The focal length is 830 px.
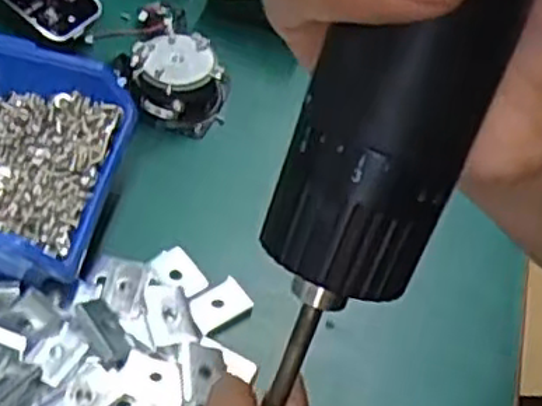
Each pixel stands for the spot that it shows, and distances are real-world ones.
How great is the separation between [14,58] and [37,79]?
0.57 inches

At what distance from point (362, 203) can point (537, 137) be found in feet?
0.166

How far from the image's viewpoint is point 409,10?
143mm

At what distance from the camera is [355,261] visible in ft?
0.545

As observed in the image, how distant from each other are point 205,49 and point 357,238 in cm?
30.7

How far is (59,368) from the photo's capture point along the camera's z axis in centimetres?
33.9

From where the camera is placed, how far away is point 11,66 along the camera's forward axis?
39.3 cm

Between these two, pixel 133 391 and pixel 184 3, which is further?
pixel 184 3

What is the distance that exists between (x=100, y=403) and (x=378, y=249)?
198 mm

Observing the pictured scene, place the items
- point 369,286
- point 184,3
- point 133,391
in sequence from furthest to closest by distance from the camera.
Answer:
1. point 184,3
2. point 133,391
3. point 369,286

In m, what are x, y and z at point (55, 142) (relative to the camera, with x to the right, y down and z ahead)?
(-0.101, -0.028, 0.382)

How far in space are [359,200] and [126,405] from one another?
209mm

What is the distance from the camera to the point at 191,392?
33.9 cm

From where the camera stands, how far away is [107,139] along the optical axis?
1.261 ft

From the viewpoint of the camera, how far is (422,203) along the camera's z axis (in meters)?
0.164

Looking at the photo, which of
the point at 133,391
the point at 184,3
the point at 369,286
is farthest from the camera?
the point at 184,3

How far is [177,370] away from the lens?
1.134 feet

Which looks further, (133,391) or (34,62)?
(34,62)

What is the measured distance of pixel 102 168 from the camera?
0.376m

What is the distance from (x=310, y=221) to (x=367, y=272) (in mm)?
15

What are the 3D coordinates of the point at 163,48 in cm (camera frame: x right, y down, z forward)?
(-5.9, -8.4, 45.0)

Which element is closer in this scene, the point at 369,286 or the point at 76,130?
the point at 369,286

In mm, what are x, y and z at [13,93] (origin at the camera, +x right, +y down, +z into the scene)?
(-126, -54, 398)
